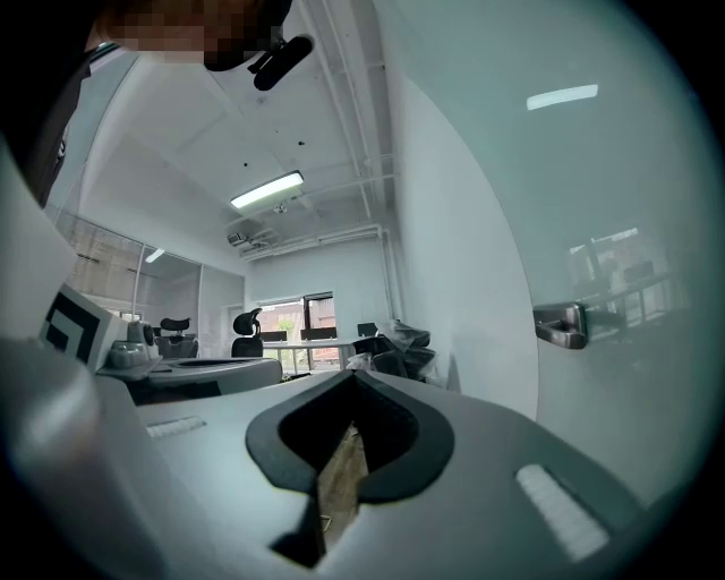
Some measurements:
(1) What depth would a depth sensor at the camera report for pixel (450, 330)? Answer in m.
Solution: 1.22
(2) Estimate the true distance between pixel (414, 372) and pixel (363, 280). Answer in m.
Solution: 2.40
(3) Work out how far pixel (485, 167) is from the camera's viewpoint. Answer in m.
Solution: 0.39
(4) Say the depth of pixel (291, 227). Answer in m.
Solution: 4.07
(5) Which of pixel (363, 280) or pixel (472, 383) is the shorter distance from the camera?
Solution: pixel (472, 383)
(6) pixel (211, 312) or pixel (414, 372) nearer to camera
Solution: pixel (414, 372)
